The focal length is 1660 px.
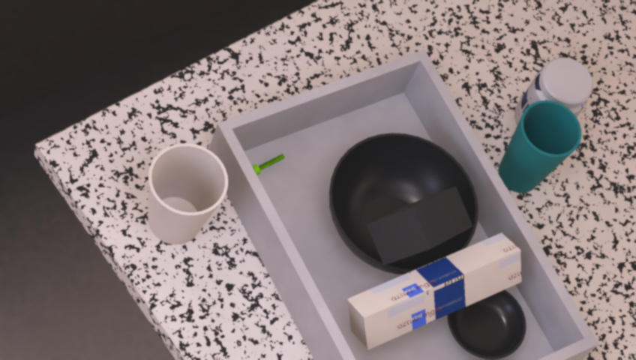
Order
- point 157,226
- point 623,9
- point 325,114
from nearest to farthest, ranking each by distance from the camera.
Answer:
point 157,226, point 325,114, point 623,9

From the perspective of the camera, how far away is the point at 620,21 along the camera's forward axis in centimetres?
201.8

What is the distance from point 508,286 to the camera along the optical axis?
5.751 feet

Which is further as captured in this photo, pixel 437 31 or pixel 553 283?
pixel 437 31

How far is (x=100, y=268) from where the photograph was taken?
249.9 cm

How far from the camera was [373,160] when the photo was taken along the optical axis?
5.965ft

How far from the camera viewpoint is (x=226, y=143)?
174.1 cm

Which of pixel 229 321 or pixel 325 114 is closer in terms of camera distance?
pixel 229 321

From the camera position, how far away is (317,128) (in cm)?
185.4

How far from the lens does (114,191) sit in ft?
5.799

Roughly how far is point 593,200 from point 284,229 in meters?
0.397

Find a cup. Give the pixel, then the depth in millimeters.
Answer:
(184,190), 1765 millimeters

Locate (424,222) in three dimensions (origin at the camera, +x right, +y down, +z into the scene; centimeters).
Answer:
(10.8, 4.3, 168.6)

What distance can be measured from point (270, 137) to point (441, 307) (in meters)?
0.274

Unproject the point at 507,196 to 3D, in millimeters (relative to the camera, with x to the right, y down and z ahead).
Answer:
(204, 18, 1783)

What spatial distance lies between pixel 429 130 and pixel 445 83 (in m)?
0.075

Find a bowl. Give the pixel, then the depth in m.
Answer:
(391,187), 1.833 m

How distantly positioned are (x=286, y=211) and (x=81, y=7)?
2.481ft

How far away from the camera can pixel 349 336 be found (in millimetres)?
1748
